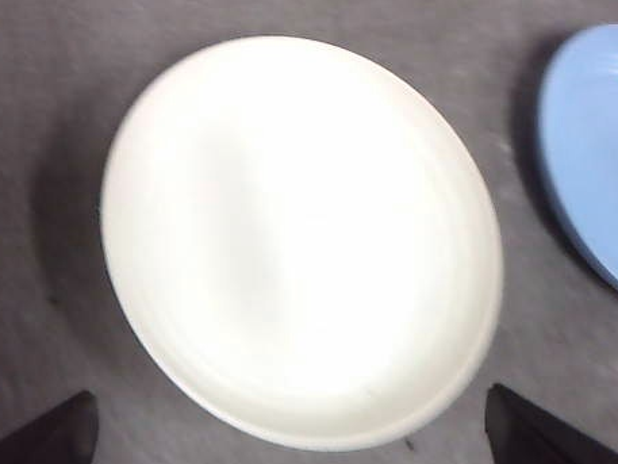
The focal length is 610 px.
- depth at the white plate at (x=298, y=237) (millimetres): 319
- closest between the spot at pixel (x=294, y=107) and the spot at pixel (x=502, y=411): spot at pixel (x=502, y=411)
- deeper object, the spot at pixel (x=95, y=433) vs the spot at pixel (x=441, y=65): spot at pixel (x=441, y=65)
